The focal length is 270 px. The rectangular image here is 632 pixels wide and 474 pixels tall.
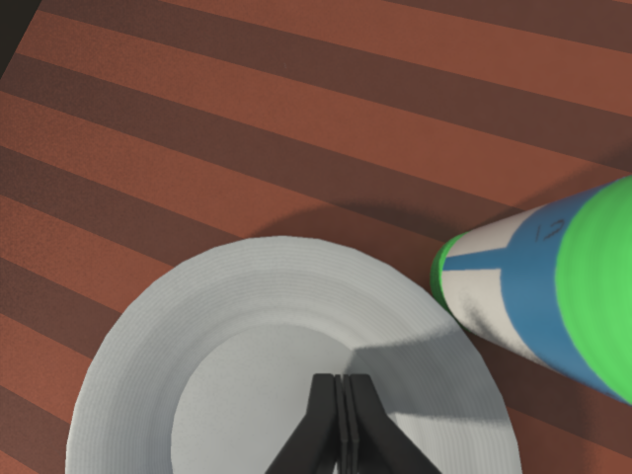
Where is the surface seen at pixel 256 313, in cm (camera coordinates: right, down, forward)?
(-2.6, 3.4, 11.8)

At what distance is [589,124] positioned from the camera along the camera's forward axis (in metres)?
0.120

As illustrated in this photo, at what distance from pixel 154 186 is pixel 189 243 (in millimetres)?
37

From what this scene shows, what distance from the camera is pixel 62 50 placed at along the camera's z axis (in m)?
0.159

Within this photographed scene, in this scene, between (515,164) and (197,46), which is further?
(197,46)

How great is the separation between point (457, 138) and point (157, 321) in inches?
6.25

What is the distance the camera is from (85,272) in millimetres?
137

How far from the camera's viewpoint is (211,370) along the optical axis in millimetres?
120

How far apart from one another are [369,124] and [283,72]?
0.054 m

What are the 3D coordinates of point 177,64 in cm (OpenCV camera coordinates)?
(-7.7, -9.5, 14.8)

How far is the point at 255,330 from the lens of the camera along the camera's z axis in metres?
0.120

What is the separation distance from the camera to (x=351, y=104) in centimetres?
13.4

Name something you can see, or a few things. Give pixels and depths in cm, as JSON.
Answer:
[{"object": "bottle", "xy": [551, 285], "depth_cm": 4.9}, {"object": "plate", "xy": [257, 357], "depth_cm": 11.8}]

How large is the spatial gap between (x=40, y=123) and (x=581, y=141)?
27.8cm

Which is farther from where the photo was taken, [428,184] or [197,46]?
[197,46]

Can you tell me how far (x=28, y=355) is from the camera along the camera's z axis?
0.134 metres

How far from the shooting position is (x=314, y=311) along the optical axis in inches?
4.51
